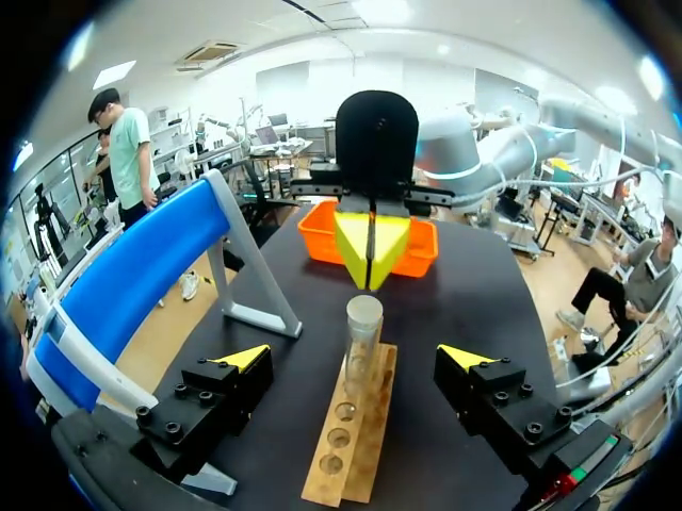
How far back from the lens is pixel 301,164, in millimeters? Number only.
4072

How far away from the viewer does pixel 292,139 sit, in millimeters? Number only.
2076

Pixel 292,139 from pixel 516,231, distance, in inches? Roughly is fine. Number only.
96

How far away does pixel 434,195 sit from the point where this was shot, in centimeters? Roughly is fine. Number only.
17

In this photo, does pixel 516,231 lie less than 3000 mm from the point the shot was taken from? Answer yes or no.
yes

